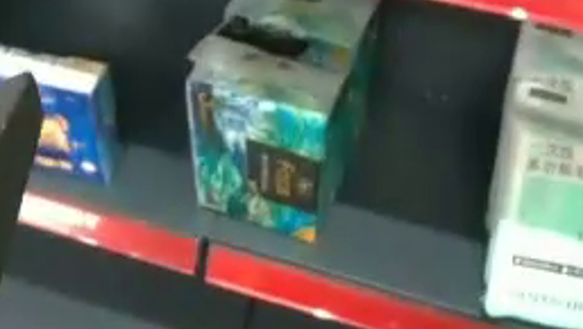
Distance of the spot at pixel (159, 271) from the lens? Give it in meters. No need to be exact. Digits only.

1.12

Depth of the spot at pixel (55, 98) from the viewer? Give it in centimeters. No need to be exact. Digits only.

69

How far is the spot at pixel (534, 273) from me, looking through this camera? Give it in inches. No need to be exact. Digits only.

28

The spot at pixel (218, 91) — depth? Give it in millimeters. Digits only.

633

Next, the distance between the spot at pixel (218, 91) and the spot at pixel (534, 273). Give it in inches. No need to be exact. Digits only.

13

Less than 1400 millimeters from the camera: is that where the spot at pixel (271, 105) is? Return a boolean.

true

